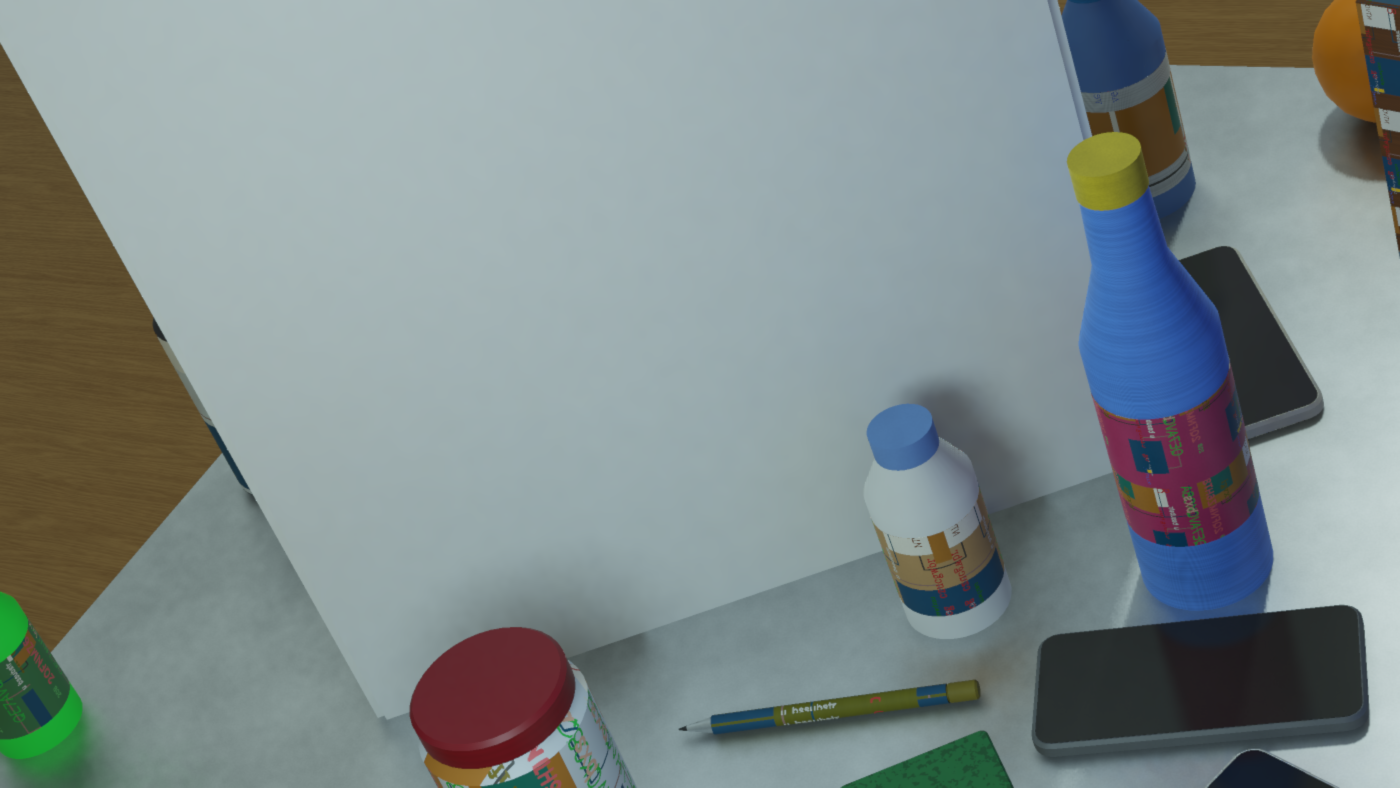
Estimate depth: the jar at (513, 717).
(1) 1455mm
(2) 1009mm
(2)
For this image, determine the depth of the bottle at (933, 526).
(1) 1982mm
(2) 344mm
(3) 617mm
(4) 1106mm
(4)
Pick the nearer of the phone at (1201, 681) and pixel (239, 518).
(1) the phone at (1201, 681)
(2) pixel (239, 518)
(1)
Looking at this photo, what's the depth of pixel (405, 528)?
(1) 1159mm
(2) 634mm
(1)
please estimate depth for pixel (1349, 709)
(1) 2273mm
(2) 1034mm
(2)
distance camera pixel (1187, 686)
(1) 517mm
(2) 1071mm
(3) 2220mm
(2)
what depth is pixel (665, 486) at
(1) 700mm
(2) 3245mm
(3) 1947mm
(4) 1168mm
(4)
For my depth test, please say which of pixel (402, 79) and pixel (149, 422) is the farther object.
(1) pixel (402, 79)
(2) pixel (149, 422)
(2)
